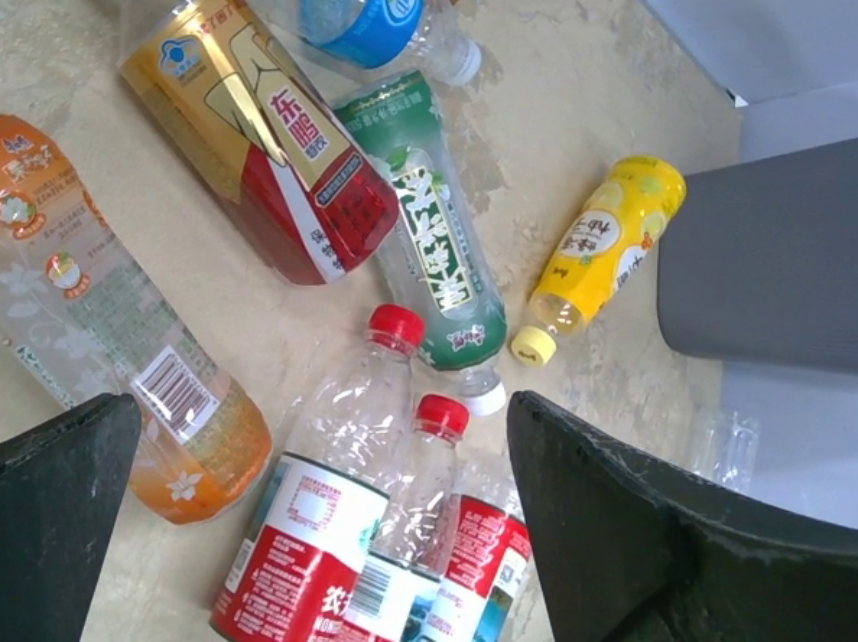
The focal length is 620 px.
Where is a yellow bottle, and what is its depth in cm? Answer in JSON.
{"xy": [633, 205], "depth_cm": 50.6}
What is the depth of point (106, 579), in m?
0.29
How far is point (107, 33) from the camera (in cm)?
29.4
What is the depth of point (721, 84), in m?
0.80
